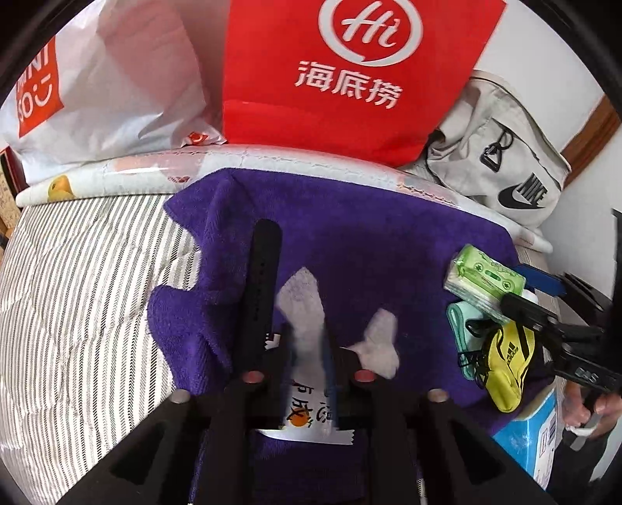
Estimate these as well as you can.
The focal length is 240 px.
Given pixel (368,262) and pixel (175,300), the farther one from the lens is pixel (368,262).
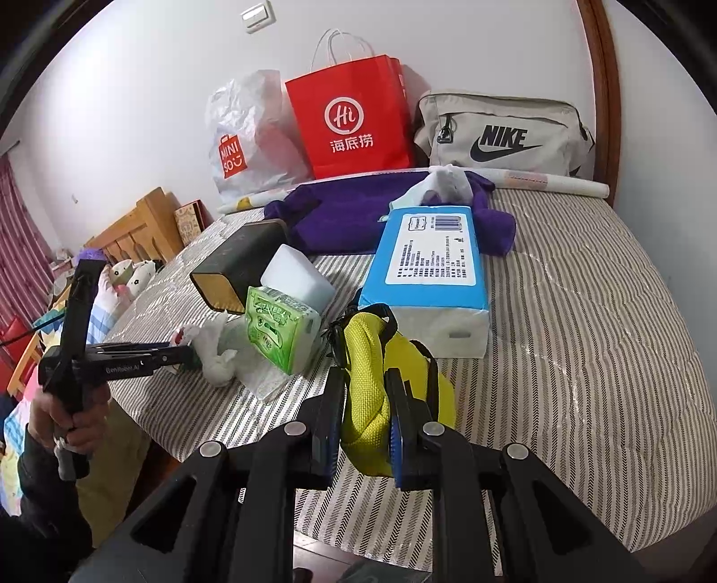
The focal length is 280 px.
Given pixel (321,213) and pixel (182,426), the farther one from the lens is pixel (321,213).
